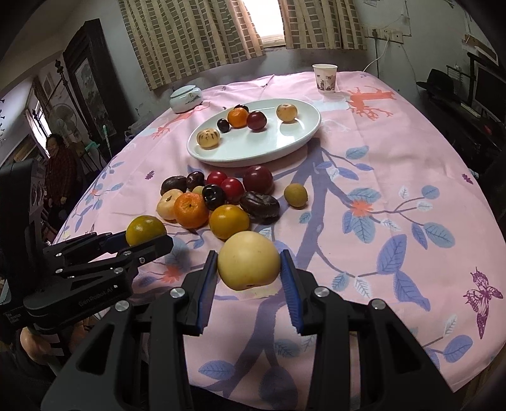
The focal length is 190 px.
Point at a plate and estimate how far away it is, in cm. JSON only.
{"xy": [243, 147], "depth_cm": 33.4}
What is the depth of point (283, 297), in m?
0.149
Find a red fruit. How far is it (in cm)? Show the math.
Pixel: (257, 180)
Edges: (243, 179), (273, 179)
Apparent size = 273 - 243 = 30 px
Real size ≈ 3.8 cm
Distance = focal length * real size / apparent size = 190 * 3.8 / 30 = 24.1 cm
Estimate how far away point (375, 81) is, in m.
0.450
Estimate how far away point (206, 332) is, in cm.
13.0
